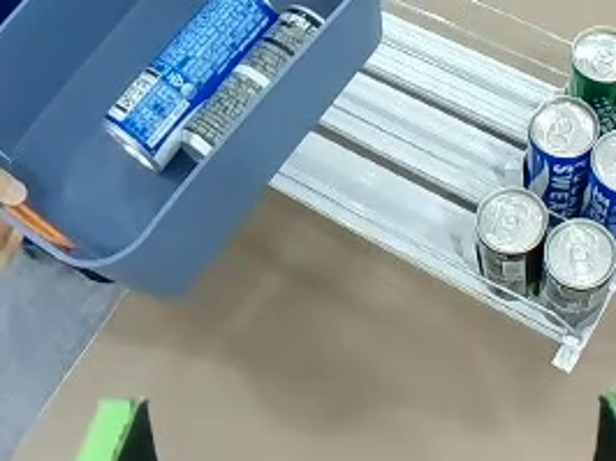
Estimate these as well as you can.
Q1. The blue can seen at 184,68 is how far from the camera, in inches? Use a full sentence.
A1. The distance between the lens and the blue can seen at 184,68 is 23.0 in.

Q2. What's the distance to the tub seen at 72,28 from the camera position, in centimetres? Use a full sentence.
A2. Looking through the camera, the tub seen at 72,28 is about 60.9 cm away.

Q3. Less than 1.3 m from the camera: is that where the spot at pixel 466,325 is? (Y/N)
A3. Y.

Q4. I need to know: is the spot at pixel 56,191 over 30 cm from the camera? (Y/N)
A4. Y.

